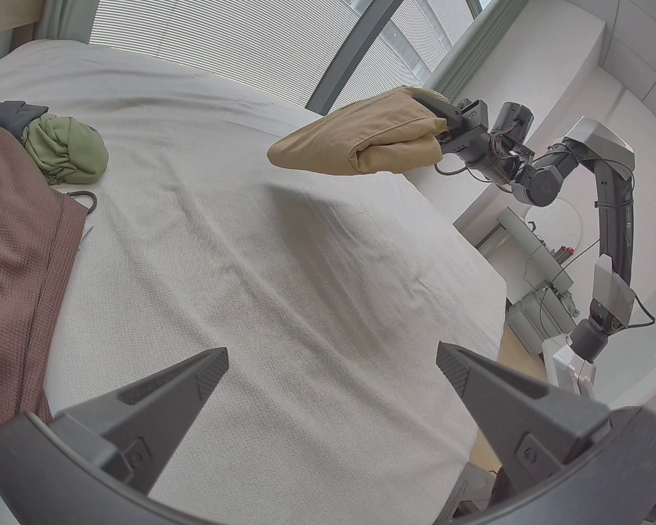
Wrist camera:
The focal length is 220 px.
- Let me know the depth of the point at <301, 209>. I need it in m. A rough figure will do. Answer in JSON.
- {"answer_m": 0.38}
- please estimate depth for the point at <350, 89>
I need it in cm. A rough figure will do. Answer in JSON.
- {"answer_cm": 124}
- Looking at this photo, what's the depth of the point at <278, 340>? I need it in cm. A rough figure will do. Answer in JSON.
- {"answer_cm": 21}
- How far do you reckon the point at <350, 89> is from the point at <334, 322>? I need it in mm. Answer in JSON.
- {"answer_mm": 1577}
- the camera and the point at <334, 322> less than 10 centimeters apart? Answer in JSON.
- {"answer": false}
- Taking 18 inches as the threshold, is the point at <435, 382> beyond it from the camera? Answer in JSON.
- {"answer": false}
